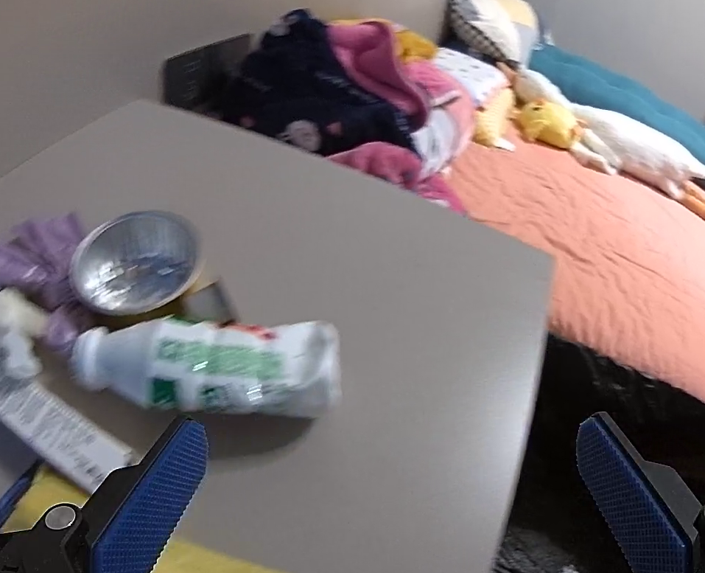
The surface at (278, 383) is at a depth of 199 mm.
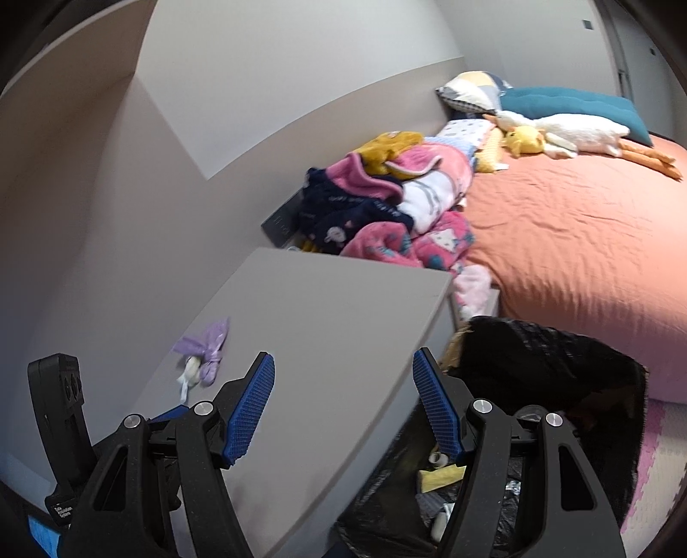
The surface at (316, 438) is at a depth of 243 mm.
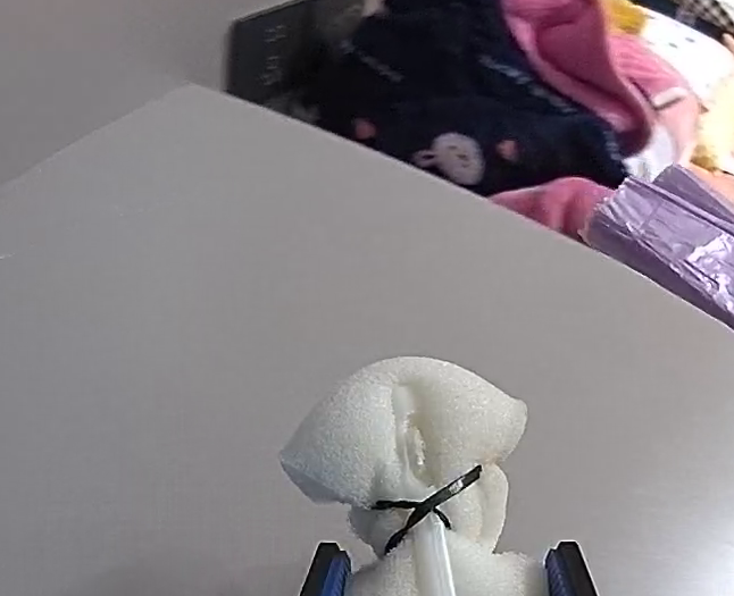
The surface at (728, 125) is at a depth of 1224 mm.
